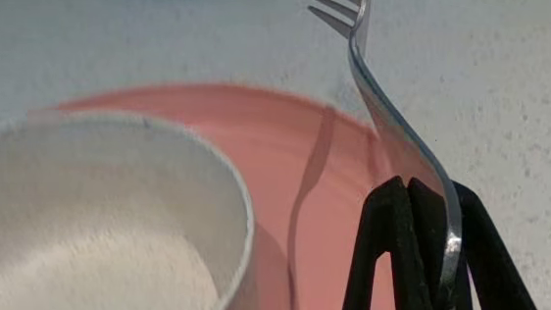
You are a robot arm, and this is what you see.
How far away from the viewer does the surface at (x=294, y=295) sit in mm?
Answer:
220
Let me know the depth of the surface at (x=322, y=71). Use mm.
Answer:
346
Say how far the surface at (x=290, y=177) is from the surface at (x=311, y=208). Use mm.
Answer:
19
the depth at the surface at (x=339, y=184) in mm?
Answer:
258
